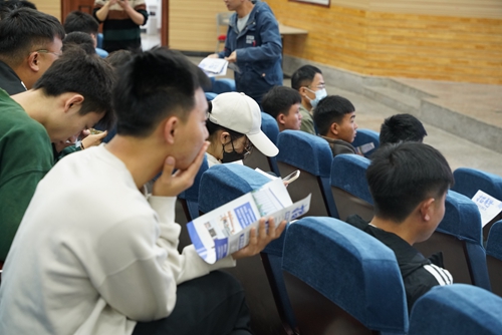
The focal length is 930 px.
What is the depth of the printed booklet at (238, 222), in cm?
210.0
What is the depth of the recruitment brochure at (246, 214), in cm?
210.0
